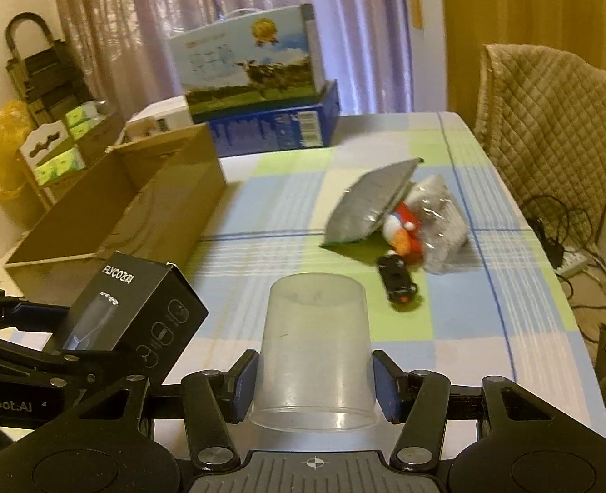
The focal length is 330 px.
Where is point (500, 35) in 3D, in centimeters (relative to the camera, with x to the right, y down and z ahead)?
(43.9, -49.4, 56.6)

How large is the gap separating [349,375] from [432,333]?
0.223 metres

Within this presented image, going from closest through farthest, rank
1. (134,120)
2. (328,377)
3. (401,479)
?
1. (401,479)
2. (328,377)
3. (134,120)

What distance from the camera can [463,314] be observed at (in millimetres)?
317

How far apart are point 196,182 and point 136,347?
36.4 cm

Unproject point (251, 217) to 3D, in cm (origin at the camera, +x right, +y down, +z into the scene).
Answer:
(-7.9, -4.5, 51.7)

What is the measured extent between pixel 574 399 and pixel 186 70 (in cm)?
78.2

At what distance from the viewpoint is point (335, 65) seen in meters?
1.400

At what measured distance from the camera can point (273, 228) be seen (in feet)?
1.592

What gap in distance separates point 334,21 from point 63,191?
134.4 centimetres

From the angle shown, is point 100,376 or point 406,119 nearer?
point 100,376

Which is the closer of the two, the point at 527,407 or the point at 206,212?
the point at 527,407

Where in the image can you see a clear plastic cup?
[315,348]

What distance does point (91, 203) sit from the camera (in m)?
0.505

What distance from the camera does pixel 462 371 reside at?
269 millimetres

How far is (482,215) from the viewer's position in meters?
0.427

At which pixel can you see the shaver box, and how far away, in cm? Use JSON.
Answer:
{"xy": [133, 316], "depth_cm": 16.3}

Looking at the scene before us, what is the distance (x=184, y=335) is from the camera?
0.191 m

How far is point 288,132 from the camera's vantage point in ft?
2.129
